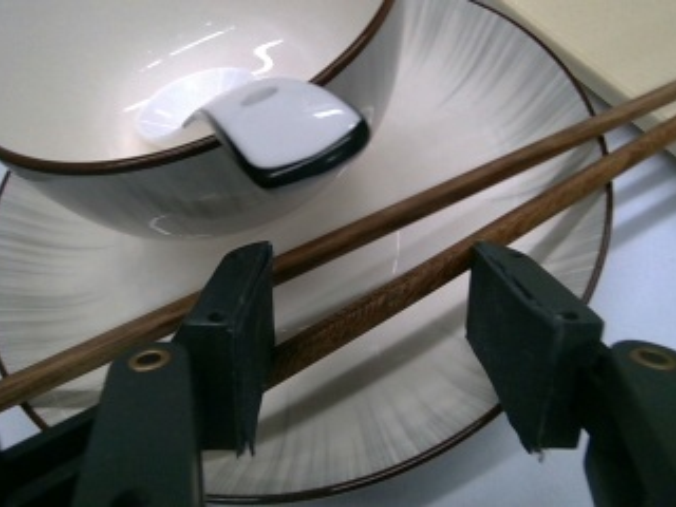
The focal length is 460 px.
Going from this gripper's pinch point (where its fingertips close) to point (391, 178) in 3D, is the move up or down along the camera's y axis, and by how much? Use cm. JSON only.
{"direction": "up", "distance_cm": 3.3}

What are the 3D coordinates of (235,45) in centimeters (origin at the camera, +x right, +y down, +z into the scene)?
(-3.6, -7.2, 15.7)

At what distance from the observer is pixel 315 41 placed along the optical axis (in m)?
0.15

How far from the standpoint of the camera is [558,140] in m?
0.13

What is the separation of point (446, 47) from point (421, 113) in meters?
0.03

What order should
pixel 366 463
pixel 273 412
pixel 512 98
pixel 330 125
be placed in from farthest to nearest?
pixel 512 98 > pixel 273 412 > pixel 366 463 > pixel 330 125

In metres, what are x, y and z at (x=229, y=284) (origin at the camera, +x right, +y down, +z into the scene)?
(-0.019, 0.005, 0.081)

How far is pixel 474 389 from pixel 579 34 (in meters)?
0.15

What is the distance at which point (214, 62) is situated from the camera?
0.16m

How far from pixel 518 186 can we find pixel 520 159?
2.0 cm

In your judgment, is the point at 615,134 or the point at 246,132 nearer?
the point at 246,132

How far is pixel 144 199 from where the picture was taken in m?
0.10

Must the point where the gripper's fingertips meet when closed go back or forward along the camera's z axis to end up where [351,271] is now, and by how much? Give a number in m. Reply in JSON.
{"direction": "forward", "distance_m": 0.029}

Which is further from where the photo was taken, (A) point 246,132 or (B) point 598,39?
(B) point 598,39

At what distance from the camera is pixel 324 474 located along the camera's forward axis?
0.10m

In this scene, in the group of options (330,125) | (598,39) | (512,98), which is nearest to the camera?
(330,125)

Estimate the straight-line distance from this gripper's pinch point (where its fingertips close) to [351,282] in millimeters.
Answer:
27

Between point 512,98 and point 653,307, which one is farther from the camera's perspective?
point 512,98

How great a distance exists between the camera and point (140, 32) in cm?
14.6

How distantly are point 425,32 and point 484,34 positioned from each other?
2.3cm

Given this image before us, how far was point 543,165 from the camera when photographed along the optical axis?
5.45 inches

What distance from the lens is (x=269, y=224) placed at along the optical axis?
154 millimetres

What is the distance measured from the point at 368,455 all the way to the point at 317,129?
0.07 meters

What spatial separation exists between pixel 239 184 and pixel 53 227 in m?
0.10

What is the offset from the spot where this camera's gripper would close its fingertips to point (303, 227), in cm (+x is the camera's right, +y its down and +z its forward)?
(-1.8, -1.6, 3.8)

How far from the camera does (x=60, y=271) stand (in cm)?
14.8

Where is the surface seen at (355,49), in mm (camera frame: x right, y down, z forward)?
(3, -40, 91)
